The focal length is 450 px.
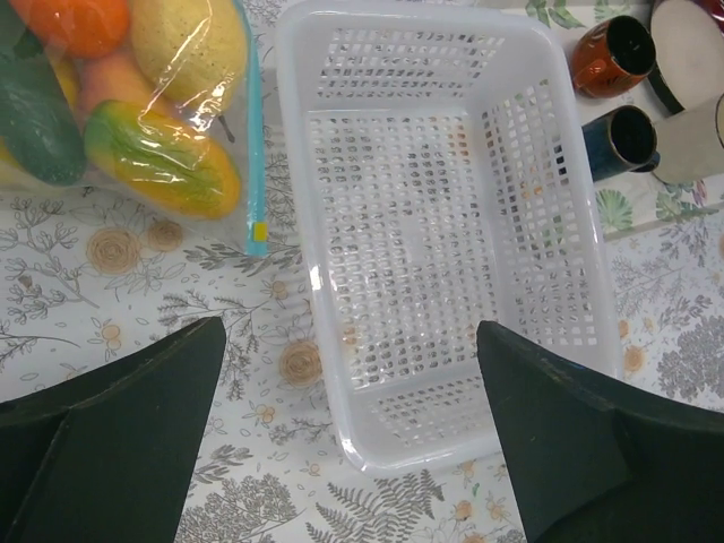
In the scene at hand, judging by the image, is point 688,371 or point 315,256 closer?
point 315,256

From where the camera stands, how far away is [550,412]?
0.10 meters

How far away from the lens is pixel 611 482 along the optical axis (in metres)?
0.07

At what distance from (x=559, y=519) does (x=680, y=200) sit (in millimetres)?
634

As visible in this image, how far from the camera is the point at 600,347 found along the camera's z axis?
0.39 m

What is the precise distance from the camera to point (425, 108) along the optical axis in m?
0.46

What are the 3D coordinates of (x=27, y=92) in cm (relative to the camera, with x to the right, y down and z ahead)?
(-18.9, -10.6, 25.4)

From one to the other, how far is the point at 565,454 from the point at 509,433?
31 mm

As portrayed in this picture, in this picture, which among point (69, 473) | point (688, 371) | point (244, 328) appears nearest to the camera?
point (69, 473)

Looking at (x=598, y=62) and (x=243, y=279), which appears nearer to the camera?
(x=243, y=279)

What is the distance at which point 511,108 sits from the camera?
442 millimetres

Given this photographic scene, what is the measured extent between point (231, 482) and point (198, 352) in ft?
0.95

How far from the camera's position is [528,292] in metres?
0.45

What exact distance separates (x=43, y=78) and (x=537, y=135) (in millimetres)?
394

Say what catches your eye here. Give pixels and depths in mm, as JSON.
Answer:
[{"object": "zip-top bag", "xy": [221, 106], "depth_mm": 308}, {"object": "dark green cucumber", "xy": [34, 106], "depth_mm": 257}, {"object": "orange fruit", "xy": [86, 22], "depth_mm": 271}, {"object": "orange mug", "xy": [608, 54], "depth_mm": 464}, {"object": "yellow fruit", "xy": [186, 40], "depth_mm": 274}]

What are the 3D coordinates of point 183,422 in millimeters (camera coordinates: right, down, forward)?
(-45, 39, 117)

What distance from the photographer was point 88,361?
343 millimetres

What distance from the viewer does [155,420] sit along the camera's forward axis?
10.1cm
